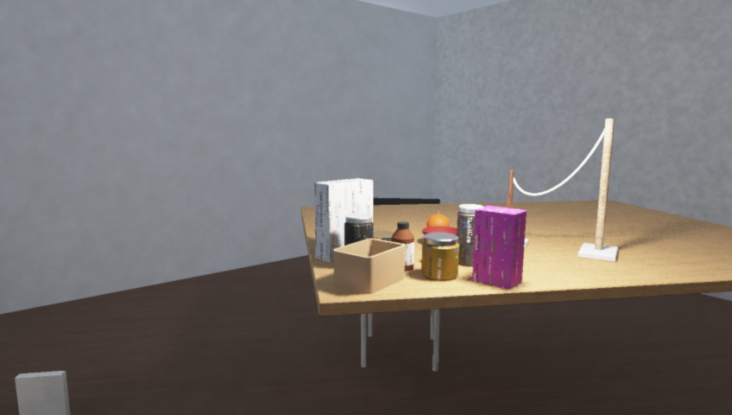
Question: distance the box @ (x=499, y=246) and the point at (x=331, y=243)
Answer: 43 cm.

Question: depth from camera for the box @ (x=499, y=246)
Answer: 105 cm.

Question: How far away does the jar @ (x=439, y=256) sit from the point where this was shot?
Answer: 109 cm.

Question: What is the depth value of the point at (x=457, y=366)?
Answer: 253 cm.

